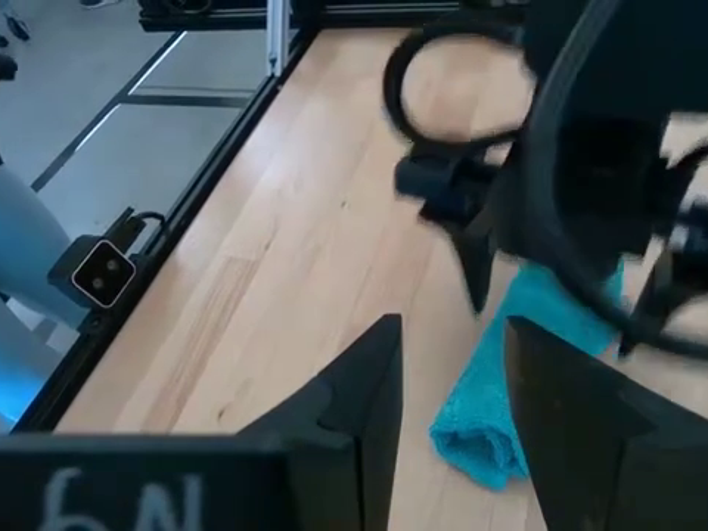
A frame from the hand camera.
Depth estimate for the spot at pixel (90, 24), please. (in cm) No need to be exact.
296

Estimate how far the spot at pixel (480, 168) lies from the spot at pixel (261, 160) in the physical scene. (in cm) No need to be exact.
31

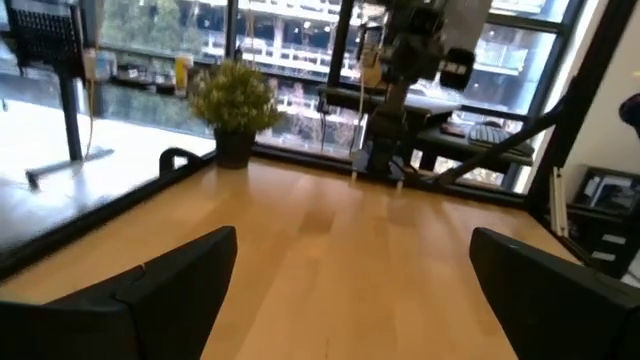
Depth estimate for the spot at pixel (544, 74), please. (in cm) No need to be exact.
298

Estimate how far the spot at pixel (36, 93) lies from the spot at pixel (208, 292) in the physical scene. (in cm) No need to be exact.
430

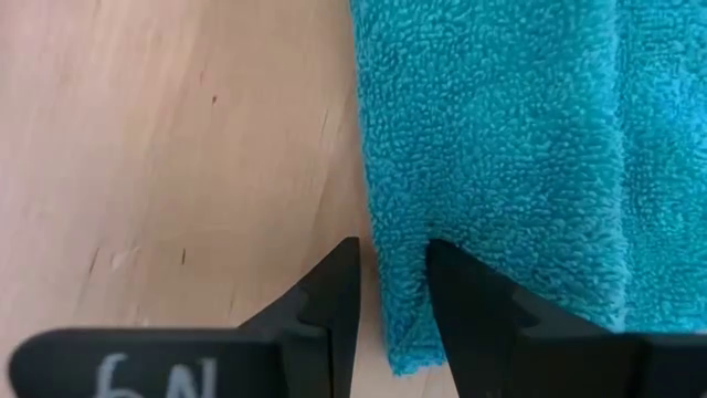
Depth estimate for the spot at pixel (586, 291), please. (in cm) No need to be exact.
10

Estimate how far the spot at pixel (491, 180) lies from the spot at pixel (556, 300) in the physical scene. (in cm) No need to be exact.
4

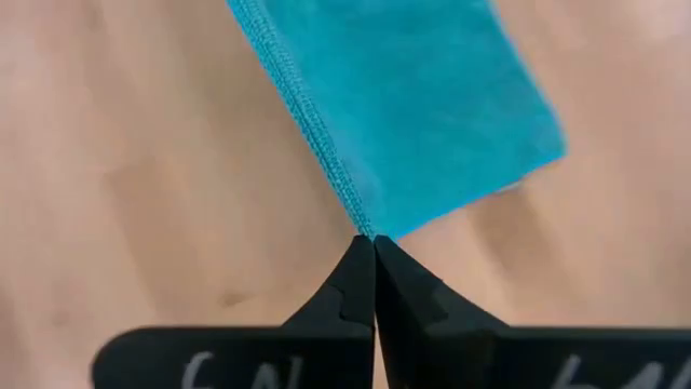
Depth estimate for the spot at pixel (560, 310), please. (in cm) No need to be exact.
26

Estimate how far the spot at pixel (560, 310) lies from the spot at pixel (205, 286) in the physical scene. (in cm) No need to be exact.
26

